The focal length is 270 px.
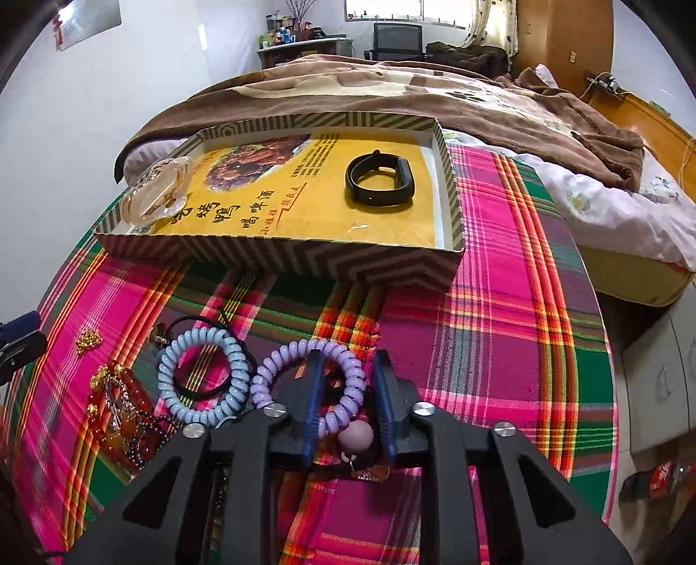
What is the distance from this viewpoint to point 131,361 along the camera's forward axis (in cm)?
13.3

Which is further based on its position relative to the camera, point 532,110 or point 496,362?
point 532,110

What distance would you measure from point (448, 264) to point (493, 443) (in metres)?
0.09

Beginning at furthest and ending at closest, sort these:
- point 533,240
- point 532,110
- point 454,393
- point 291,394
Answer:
point 532,110 > point 533,240 > point 454,393 > point 291,394

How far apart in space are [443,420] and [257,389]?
0.08 m

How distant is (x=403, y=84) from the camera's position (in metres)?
0.70

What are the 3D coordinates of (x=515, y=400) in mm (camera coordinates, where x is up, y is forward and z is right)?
(-56, 109, 87)

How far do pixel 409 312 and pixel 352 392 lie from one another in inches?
2.33

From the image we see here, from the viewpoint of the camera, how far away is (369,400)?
0.11 metres

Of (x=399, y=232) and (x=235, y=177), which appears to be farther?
(x=235, y=177)

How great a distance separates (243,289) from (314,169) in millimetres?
143

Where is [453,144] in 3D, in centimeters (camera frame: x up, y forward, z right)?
(18.1, 27.5, 13.3)

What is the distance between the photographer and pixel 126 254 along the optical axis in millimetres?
186

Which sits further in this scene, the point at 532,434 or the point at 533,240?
the point at 533,240

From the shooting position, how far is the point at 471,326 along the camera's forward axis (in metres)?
0.14

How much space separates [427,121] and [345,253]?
0.23 metres

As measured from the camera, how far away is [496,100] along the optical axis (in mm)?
689

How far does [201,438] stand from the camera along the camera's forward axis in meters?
0.06

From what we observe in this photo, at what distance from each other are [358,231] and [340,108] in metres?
0.50

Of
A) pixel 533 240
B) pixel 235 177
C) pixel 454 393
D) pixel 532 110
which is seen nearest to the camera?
pixel 454 393

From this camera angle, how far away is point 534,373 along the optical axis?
116mm

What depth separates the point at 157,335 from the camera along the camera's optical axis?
0.423ft

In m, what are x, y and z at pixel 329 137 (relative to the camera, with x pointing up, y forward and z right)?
(0.191, 0.291, -0.021)
